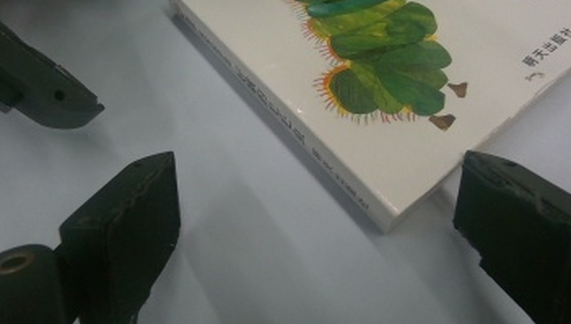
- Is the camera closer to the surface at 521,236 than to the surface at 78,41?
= Yes
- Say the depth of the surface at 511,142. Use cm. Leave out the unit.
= 10.7
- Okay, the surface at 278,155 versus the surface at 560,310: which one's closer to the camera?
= surface at 560,310
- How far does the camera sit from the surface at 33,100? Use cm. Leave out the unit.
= 9.6
